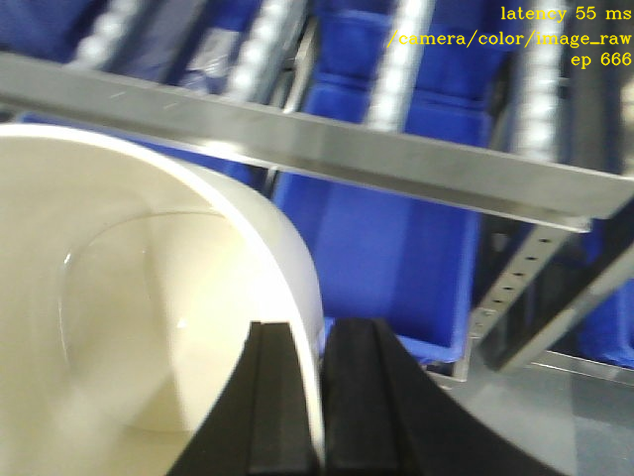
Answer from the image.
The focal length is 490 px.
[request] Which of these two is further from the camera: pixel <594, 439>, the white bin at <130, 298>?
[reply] pixel <594, 439>
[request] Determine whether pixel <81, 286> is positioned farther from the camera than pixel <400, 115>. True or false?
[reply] False
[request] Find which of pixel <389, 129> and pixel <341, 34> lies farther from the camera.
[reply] pixel <341, 34>
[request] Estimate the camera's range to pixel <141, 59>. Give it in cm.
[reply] 50.4
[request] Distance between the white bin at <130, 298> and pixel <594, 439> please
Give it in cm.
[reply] 116.6
